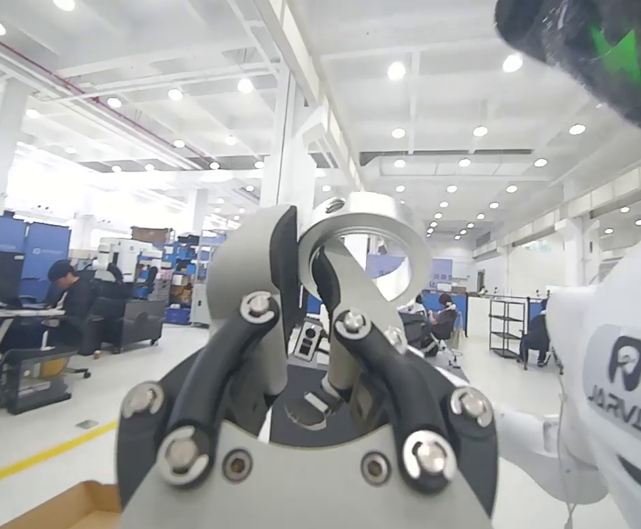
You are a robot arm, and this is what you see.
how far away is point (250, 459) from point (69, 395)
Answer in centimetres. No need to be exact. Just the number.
361

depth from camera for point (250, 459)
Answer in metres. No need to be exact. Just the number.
0.06

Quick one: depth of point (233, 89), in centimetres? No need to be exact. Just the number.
486

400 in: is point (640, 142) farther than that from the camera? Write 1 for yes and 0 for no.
0

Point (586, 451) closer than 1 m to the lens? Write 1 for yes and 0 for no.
1

